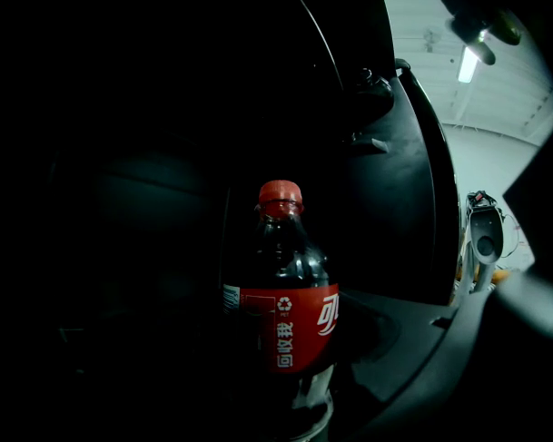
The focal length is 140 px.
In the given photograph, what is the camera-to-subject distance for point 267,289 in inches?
3.20

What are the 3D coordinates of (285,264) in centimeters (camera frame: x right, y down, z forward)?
(0.6, 2.8, 8.5)

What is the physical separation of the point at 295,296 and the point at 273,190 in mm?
76

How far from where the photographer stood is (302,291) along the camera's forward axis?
0.080m

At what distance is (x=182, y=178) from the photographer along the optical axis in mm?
191

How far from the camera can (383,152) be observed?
5.06 inches

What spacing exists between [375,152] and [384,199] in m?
0.057

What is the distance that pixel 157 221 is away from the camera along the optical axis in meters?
0.163

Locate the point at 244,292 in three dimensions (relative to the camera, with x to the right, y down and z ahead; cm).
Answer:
(-2.1, 4.8, 8.4)

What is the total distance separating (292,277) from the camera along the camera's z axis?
0.268 feet

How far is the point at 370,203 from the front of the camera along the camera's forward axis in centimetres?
13.5

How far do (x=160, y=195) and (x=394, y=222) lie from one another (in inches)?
11.92

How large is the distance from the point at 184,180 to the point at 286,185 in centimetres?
18.6

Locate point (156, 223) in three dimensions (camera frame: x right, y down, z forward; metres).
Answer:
(-0.175, 0.003, 0.162)

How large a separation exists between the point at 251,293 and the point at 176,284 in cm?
17.8

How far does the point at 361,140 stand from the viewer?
138mm

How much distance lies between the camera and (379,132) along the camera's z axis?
0.424 feet
